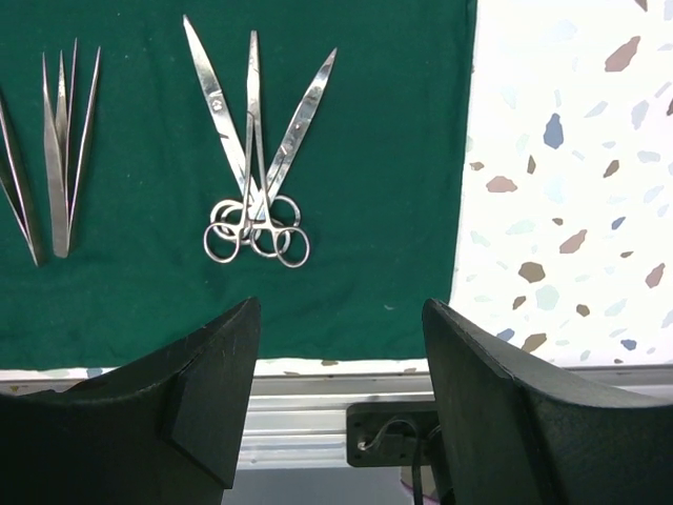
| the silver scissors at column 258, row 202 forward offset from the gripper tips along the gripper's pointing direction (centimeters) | 12 |
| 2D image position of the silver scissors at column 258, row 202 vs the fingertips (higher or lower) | higher |
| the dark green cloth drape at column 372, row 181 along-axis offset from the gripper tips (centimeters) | 13 |
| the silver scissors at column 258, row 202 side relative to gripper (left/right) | left |
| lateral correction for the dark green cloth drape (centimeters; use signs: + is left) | -2 |
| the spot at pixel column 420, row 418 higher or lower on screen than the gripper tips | lower |
